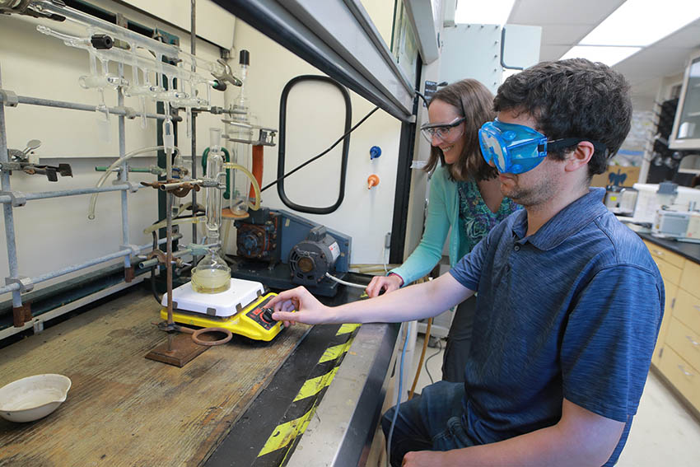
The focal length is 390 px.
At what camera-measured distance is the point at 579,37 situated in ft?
13.4

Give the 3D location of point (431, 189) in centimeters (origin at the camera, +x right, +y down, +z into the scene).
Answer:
(32, -17, 153)

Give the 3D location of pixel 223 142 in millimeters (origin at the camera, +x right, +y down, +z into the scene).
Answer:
(-643, -461, 1966)

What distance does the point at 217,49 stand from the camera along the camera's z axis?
1.96 meters

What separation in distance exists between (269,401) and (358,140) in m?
1.54

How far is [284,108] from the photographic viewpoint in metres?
2.08

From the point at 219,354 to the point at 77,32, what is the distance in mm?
1098

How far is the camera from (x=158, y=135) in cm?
148

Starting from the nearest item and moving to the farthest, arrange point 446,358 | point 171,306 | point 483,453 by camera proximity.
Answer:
1. point 483,453
2. point 171,306
3. point 446,358

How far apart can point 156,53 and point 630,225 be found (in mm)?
3904

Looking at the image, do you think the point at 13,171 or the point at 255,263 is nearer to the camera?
the point at 13,171

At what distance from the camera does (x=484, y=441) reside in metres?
0.87

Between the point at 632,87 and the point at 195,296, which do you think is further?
the point at 195,296

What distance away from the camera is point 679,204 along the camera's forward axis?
3082 millimetres

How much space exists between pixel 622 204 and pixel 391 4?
12.0 feet

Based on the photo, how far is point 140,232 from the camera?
1.65 metres

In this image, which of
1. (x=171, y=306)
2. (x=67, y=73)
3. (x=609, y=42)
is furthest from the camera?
(x=609, y=42)

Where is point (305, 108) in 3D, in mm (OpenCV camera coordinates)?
(-242, -675, 2084)

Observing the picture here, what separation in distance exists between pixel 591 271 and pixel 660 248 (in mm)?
2887

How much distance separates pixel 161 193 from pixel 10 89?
554mm

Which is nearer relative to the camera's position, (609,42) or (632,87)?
(632,87)

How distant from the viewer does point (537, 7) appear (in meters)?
3.34

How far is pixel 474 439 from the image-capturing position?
90 cm
